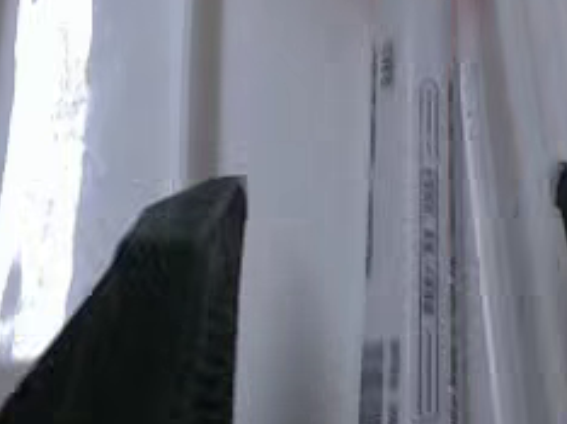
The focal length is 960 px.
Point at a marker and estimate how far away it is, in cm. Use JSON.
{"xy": [408, 248], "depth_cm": 12.7}
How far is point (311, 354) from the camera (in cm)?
13.3
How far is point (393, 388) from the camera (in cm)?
11.9
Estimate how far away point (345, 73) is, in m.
0.15
